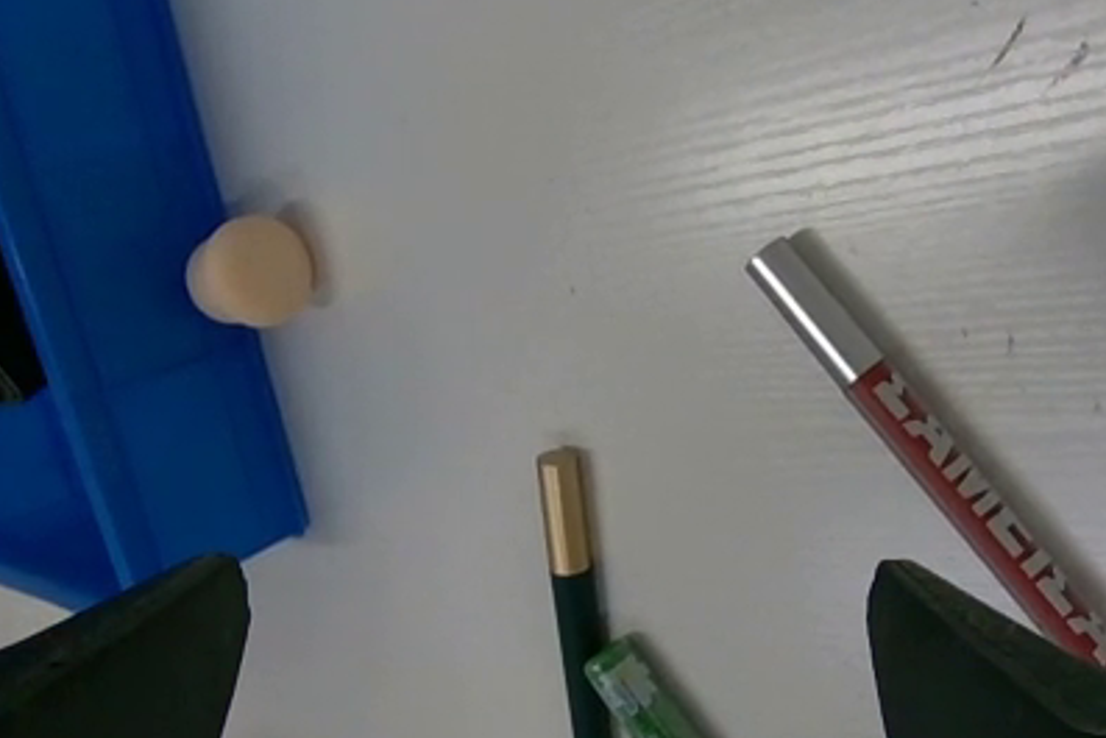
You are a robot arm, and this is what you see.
**Estimate the sponge at x=252, y=271's real width, not how big it looks in the image. Measure in cm. No need to be exact. Format: JSON**
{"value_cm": 5}

**From the red pencil at x=948, y=488, how far is the dark pencil at x=572, y=627? Measure in cm. No need to be exact. Format: JSON**
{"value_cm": 15}

**How far does the sponge at x=252, y=271 lie from the point of view of this shot? Measure in cm. No need to be exact. Format: JSON**
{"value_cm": 39}

